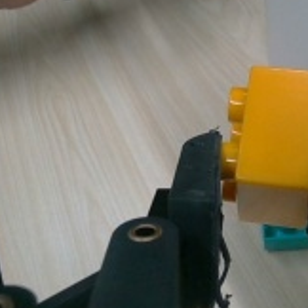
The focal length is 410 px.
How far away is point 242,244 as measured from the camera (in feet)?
0.831

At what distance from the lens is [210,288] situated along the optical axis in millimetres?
77

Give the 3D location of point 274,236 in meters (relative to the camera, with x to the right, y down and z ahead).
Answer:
(0.071, 0.049, 0.235)

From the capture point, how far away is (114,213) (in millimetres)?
288

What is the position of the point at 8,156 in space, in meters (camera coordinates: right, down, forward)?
(-0.107, 0.002, 0.338)

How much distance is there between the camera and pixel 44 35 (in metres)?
0.409

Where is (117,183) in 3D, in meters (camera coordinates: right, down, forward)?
(-0.024, 0.020, 0.301)

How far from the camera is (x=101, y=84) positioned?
0.357 metres

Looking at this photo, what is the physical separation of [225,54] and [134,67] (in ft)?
0.257

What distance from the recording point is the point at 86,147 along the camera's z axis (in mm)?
324

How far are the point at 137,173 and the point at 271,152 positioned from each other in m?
0.211

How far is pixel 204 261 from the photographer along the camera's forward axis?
7.6cm

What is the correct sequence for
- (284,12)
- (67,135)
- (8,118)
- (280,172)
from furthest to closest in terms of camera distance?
(8,118) > (67,135) > (284,12) > (280,172)

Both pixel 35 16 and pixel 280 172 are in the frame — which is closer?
pixel 280 172

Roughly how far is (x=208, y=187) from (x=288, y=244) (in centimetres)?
18.0

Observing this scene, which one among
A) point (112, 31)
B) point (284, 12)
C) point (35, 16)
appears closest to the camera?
point (284, 12)

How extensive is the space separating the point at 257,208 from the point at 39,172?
245mm

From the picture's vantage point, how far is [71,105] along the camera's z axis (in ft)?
1.153

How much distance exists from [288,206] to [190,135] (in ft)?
0.693

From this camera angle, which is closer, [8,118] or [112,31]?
[8,118]

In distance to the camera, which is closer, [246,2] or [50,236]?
[50,236]

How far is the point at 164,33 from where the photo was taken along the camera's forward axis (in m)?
0.373
